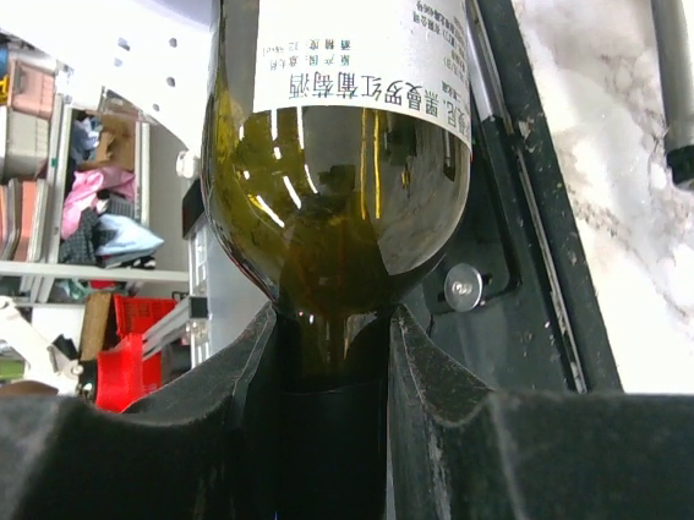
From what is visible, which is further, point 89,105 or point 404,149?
point 89,105

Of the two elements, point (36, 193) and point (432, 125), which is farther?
point (36, 193)

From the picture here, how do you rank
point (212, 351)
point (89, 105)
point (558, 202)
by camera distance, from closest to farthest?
point (558, 202)
point (89, 105)
point (212, 351)

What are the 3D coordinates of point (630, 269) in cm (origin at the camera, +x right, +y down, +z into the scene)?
(13.6, 0.5, 22.4)

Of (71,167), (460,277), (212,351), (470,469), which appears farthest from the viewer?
(71,167)

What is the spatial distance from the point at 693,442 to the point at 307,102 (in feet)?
0.294

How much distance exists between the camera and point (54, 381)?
839 mm

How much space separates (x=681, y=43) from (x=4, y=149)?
215.3 cm

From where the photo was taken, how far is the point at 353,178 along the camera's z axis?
10.3 centimetres

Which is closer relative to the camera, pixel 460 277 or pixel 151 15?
pixel 151 15

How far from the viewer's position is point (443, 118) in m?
0.111

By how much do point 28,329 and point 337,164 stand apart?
0.985m

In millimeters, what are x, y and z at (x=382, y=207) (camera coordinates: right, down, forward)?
(8, -12, 106)

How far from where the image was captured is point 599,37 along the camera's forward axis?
0.245 m

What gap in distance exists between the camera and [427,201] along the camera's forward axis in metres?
0.112

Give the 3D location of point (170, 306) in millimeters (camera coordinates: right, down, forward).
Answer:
(-701, 184, 1933)

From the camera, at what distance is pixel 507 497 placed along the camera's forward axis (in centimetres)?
3.0

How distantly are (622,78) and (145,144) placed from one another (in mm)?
2093

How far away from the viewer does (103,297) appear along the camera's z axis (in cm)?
184.4

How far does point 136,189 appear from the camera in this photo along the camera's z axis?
194.8 cm

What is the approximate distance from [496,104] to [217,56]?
23.1 cm

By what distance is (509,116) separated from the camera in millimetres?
298

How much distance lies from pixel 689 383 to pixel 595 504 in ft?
0.722
